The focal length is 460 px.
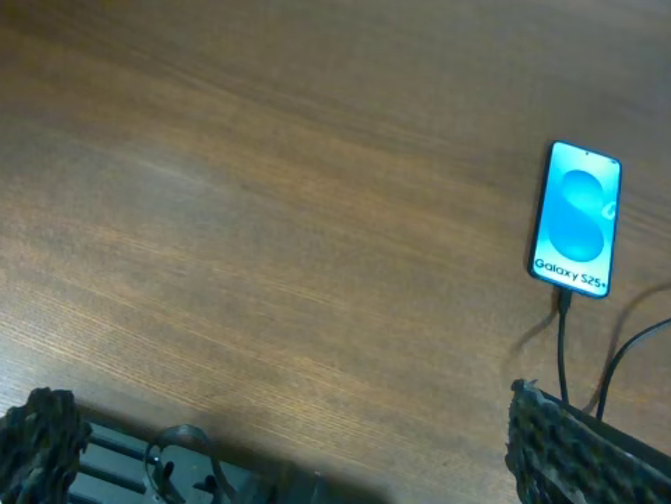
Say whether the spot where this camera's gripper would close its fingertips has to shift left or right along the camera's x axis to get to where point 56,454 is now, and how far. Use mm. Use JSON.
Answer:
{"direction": "left", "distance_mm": 44}

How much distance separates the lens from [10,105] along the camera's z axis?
0.41 m

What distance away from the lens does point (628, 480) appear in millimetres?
67

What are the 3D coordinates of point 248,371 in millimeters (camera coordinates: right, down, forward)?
(-72, 98, 369)

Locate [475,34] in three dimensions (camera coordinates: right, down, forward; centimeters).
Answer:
(16.1, -25.1, 53.5)

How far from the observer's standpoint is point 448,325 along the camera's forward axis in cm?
41.2

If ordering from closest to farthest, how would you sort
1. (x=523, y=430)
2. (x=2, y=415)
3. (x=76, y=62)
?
(x=523, y=430), (x=2, y=415), (x=76, y=62)

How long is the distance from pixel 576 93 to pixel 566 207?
0.15 m

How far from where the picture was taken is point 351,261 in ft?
1.37

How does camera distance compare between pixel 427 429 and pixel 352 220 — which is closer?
pixel 427 429

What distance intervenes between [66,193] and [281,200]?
194mm

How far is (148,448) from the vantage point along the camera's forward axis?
329 millimetres

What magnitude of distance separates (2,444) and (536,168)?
50.5cm

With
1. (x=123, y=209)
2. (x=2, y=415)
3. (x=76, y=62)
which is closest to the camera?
(x=2, y=415)

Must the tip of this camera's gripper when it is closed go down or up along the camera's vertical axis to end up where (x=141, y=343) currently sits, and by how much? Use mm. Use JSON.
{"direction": "down", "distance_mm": 41}

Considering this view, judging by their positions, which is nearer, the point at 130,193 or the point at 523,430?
the point at 523,430

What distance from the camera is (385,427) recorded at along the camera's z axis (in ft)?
1.23

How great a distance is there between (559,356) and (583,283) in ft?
0.24

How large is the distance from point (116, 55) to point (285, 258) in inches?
10.86

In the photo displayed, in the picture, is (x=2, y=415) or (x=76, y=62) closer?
(x=2, y=415)

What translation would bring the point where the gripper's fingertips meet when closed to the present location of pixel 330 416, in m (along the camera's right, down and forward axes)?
(0.004, 0.100, 0.275)

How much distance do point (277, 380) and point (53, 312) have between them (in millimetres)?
193

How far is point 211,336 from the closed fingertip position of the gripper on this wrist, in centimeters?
29.5

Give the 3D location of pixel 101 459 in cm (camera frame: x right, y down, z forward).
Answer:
(-17.4, 15.4, 32.1)

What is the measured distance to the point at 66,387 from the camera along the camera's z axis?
0.34m

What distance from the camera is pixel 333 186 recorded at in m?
0.44

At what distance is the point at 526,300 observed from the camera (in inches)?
17.07
